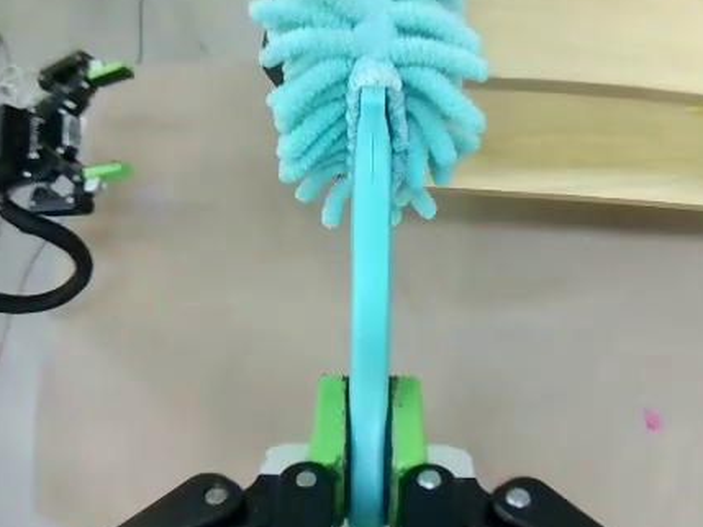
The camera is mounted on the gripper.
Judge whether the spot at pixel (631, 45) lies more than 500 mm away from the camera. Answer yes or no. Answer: no
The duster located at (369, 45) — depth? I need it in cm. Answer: The camera sees the duster located at (369, 45) at a depth of 13.9 cm.
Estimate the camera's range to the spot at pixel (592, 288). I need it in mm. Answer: The spot at pixel (592, 288) appears at a camera distance of 568 mm.
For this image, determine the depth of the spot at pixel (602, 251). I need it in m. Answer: The estimated depth of the spot at pixel (602, 251) from the camera is 0.571 m.
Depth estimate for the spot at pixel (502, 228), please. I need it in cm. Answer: The spot at pixel (502, 228) appears at a camera distance of 59.5 cm.
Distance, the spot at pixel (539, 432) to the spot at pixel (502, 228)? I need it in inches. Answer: Between the spot at pixel (539, 432) and the spot at pixel (502, 228), the distance is 8.3 in.
